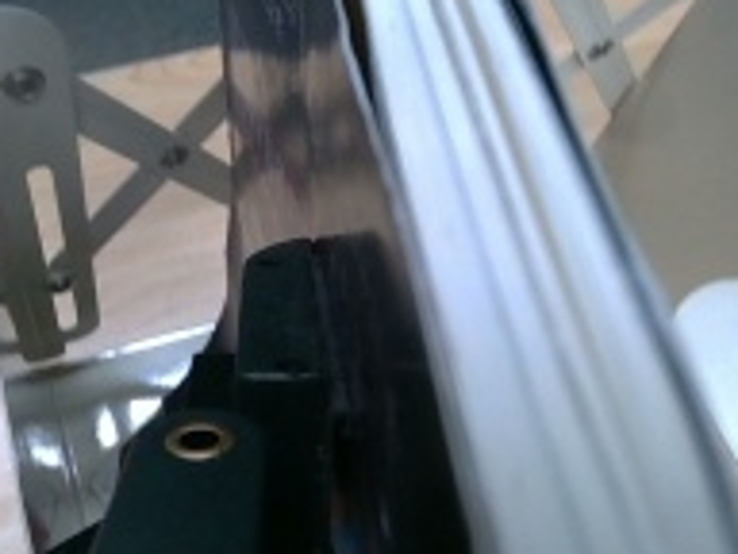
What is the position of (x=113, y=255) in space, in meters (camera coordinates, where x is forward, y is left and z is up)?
(0.328, 0.104, 0.008)

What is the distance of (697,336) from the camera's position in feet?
1.222

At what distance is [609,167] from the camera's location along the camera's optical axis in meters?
0.354

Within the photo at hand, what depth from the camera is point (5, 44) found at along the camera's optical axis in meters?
0.164

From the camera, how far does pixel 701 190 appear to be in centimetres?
31.2

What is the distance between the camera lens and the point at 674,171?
323mm

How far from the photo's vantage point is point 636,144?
0.337 m

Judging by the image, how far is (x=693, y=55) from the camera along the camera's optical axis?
0.299 metres

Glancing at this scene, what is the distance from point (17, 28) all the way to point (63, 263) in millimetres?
100

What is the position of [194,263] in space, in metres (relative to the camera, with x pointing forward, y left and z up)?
(0.334, 0.072, 0.005)

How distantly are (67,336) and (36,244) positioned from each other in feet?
0.234

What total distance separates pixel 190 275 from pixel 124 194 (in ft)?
0.319

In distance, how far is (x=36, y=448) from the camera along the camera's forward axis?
0.284 meters

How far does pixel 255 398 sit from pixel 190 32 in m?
1.266
